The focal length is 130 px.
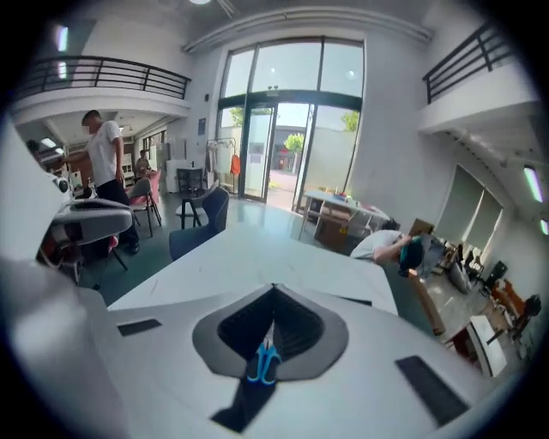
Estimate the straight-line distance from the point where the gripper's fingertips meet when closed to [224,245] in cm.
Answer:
44.7

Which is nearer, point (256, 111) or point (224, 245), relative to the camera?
point (224, 245)

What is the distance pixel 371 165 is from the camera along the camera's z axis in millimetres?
2070

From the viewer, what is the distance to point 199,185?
353.6 cm

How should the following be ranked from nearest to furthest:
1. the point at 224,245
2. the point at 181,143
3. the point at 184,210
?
the point at 224,245 → the point at 184,210 → the point at 181,143

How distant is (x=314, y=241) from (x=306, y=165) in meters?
1.69

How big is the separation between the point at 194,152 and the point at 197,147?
200 mm

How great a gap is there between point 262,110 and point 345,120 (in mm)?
1908

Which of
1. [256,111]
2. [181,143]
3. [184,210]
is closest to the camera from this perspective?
[184,210]

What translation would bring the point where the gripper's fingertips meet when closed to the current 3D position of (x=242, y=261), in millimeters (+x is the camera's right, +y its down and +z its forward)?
(-119, 93, 340)

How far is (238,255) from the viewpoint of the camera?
1.534 feet

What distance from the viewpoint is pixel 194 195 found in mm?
3381

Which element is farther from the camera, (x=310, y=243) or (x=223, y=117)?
(x=223, y=117)

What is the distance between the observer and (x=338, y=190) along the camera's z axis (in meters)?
2.69

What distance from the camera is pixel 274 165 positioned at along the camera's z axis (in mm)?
3024

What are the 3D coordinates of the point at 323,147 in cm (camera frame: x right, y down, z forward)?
(99.9, -158.3, 246.5)

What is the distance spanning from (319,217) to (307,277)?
5.732 ft

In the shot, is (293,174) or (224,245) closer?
(224,245)

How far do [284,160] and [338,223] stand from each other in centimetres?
193.0

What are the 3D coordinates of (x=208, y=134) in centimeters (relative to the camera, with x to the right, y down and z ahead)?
(-184.0, -233.7, 286.5)

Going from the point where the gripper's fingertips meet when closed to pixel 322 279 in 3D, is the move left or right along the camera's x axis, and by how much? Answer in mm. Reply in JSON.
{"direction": "right", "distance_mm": 166}

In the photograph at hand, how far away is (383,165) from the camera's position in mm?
1985

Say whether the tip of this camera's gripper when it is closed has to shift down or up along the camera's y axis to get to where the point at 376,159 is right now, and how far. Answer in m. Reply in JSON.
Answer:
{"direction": "up", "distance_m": 1.247}

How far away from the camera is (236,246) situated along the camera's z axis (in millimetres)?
509

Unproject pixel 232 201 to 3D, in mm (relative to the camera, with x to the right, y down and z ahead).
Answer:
(-1183, -527, 3330)

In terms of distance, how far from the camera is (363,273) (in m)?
0.46

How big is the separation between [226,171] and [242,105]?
5.977 feet
